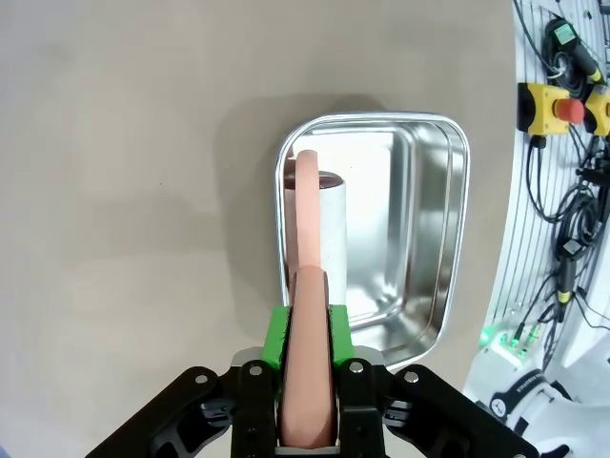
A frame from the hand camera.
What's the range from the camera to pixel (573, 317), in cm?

72.2 cm

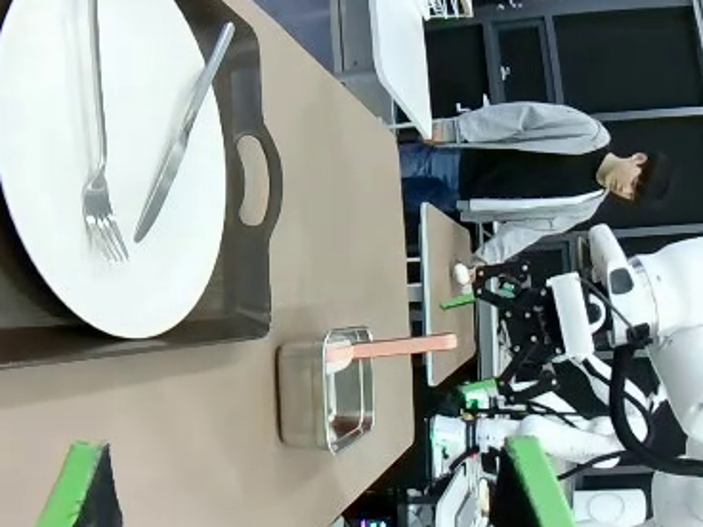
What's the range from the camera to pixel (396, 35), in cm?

149.2 cm

